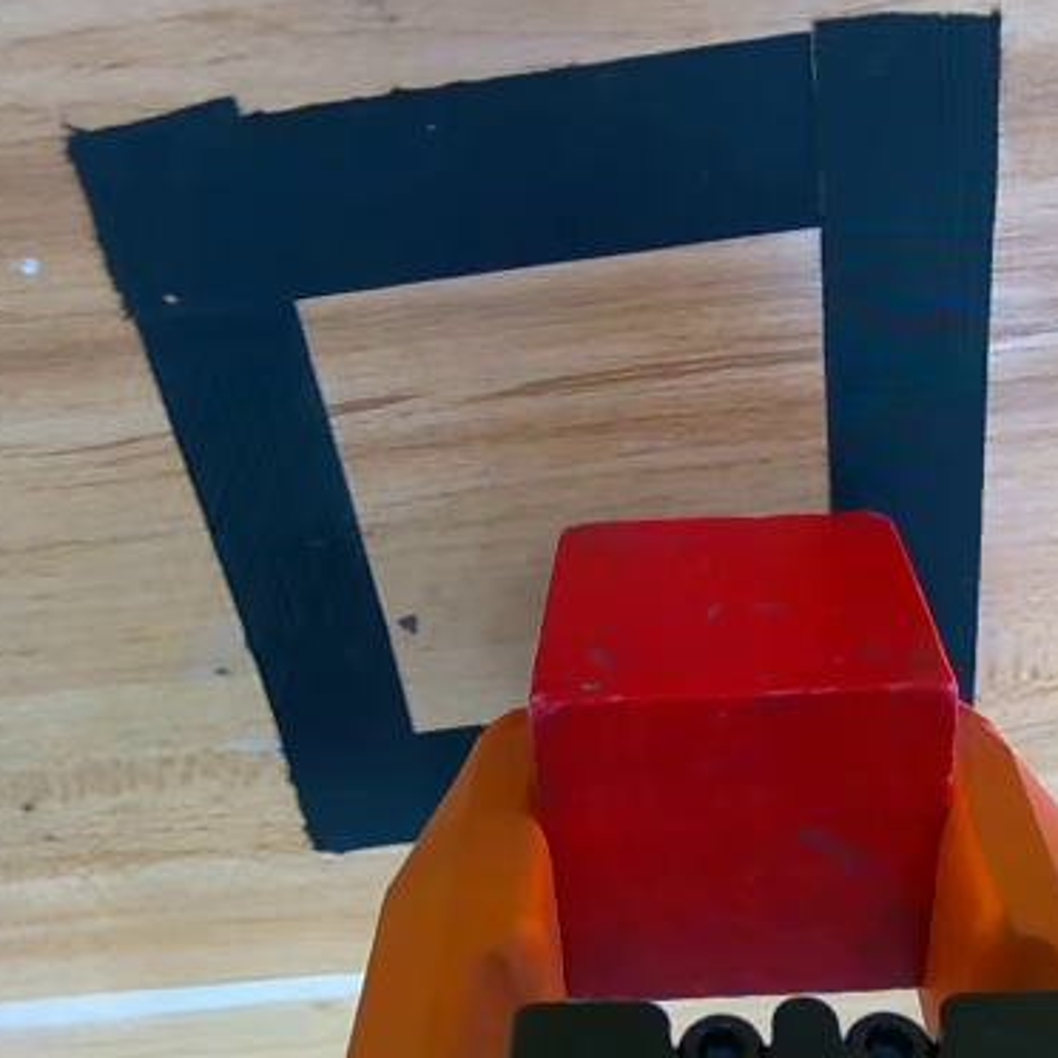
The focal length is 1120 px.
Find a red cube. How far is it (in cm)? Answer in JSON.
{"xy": [740, 692], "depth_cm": 10.4}
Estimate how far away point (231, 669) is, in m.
0.158
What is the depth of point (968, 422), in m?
0.141
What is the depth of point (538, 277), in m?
0.131
